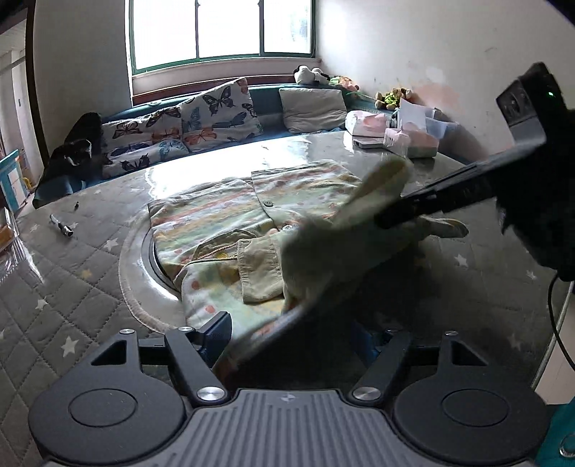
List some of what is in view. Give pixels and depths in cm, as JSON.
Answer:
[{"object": "grey quilted table cover", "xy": [72, 309], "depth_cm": 21.1}, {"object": "pen", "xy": [61, 226], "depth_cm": 32.3}]

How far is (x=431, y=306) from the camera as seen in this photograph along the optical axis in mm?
223

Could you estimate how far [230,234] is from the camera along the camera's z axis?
0.302 metres

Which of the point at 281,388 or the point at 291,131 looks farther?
the point at 291,131

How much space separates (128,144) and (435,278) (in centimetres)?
184.1

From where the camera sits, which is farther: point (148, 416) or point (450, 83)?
point (450, 83)

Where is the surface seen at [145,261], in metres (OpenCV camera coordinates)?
(-0.167, 0.010, 0.279)

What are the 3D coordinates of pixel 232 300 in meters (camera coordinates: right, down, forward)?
(-0.047, 0.040, 0.216)

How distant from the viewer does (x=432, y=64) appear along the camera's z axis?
1.451 m

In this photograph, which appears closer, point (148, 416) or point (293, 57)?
point (148, 416)

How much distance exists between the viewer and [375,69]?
6.407ft

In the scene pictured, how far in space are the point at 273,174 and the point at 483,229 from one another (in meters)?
0.360

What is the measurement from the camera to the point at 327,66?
2.474 meters

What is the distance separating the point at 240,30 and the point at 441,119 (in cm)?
217.4

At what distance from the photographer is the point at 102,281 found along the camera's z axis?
0.811 ft

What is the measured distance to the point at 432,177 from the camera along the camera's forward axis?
18.54 inches

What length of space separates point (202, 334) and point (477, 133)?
207.5 centimetres

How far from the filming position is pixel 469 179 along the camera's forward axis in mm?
141
